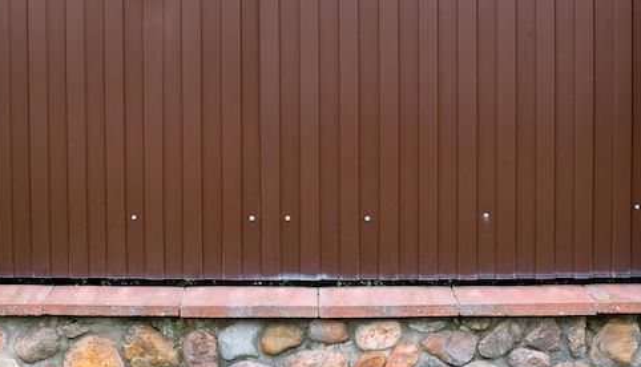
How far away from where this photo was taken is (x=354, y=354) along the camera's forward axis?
333 cm

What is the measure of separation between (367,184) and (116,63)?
1079 millimetres

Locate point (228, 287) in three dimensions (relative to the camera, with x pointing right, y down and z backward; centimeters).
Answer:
(-36, 41, -344)

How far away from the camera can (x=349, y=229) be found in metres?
3.45

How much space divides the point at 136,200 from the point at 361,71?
1008 mm

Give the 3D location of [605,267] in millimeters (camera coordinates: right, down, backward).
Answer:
(1106, 328, -3498)

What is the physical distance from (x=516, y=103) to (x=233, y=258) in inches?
49.1

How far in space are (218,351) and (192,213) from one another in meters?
0.54

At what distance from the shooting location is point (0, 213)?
3.42 metres

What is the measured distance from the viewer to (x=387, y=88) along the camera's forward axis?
341 centimetres

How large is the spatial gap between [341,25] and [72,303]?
57.4 inches

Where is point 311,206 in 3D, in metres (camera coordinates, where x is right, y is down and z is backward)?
(-0.04, 0.09, -3.44)

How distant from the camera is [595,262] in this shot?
3.50 metres

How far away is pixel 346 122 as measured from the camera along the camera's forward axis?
11.2 ft

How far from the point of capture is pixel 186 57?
3.38m

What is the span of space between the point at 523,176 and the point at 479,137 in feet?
0.74

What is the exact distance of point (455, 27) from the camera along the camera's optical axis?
11.2 ft

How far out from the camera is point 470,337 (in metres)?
3.35
